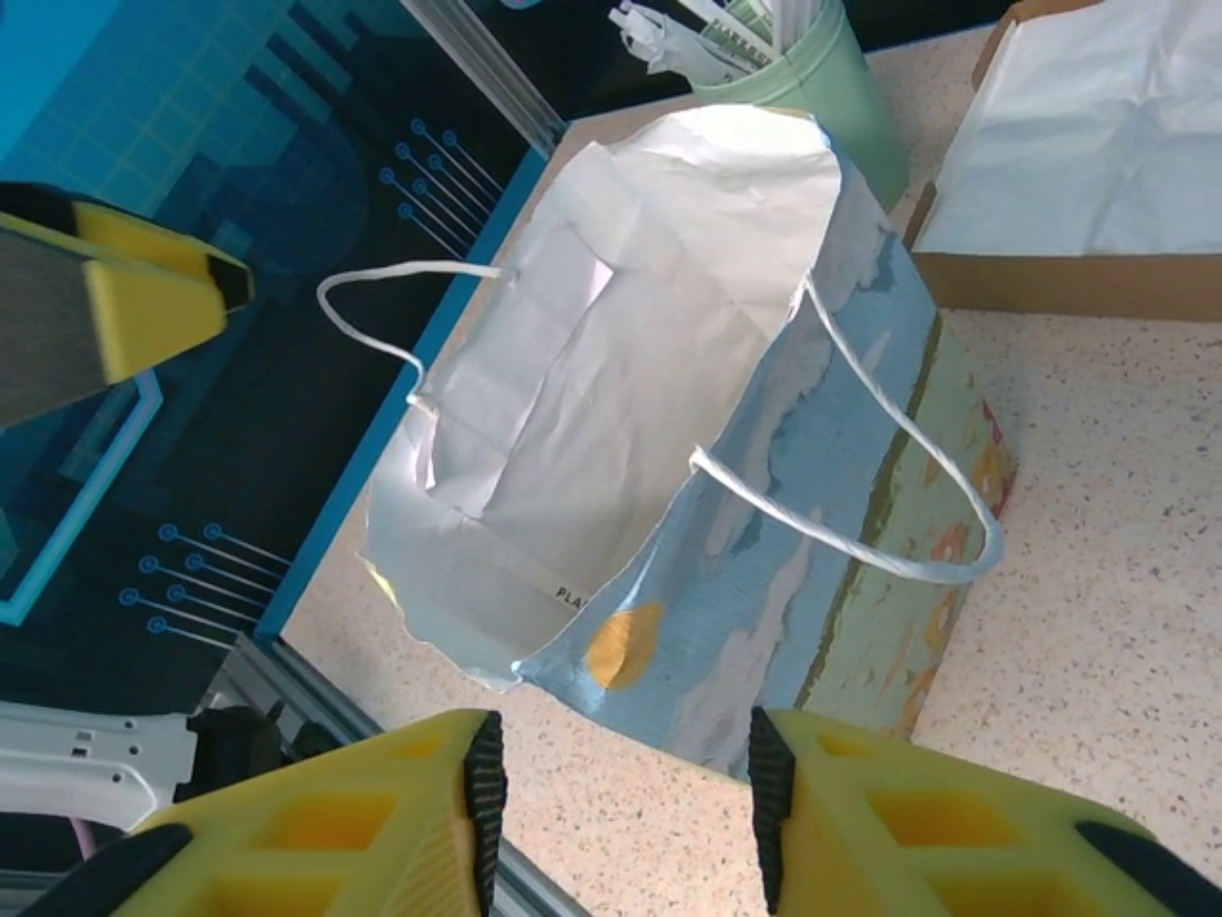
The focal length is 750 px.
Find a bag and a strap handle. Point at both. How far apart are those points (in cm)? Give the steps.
Bag: at (613, 488), depth: about 37.5 cm
Strap handle: at (927, 572), depth: about 17.9 cm
Offset across the image: about 7.7 cm
Depth offset = 37.5 - 17.9 = 19.6 cm
Distance = sqrt(offset across the image^2 + depth offset^2) = sqrt(7.7^2 + 19.6^2) = 21.1 cm
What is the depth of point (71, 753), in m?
0.447
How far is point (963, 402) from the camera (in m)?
0.343
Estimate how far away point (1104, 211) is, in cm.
40.0
